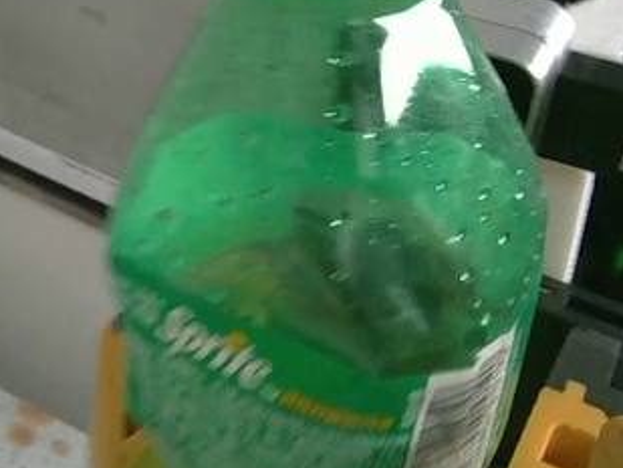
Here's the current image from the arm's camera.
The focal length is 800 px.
A straight line from the surface at x=593, y=466 to the surface at x=499, y=124 would be 0.042 m long.
The distance of the surface at x=555, y=33 from the surface at x=589, y=154 is about 0.026 m.
Looking at the surface at x=555, y=33 and the surface at x=267, y=313, the one further back is the surface at x=555, y=33.
The camera sees the surface at x=589, y=154 at a depth of 0.165 m.
Of the surface at x=499, y=124 and the surface at x=41, y=392, the camera is farther from the surface at x=41, y=392.
The camera sees the surface at x=593, y=466 at a depth of 0.102 m.
